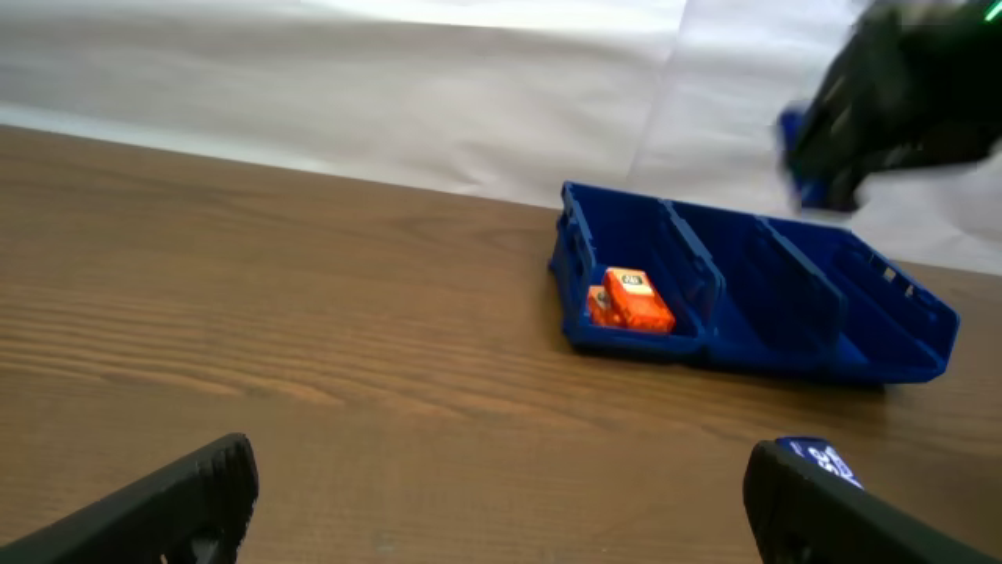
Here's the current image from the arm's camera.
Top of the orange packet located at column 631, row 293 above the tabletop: 5.1 cm.
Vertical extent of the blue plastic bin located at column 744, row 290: 8.4 cm.
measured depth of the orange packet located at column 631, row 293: 39.1 cm.
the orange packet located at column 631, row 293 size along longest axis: 6.2 cm.
